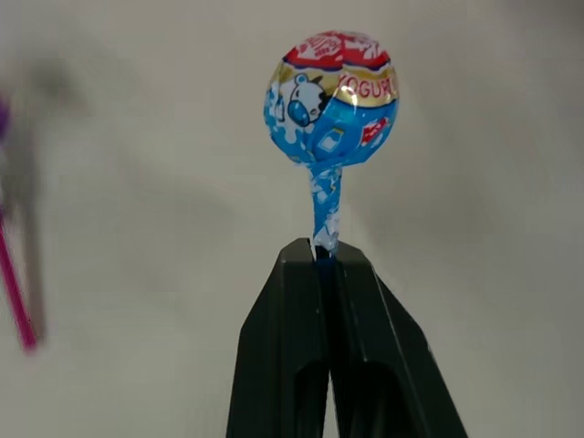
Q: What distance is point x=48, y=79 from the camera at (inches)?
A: 5.3
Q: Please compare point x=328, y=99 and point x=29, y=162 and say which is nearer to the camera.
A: point x=328, y=99
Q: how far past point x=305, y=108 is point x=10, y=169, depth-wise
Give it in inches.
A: 2.0
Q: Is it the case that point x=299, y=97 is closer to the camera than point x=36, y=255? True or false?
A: True
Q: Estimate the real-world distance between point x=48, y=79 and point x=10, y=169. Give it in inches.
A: 1.5
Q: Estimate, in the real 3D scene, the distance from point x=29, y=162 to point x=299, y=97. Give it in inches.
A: 4.5
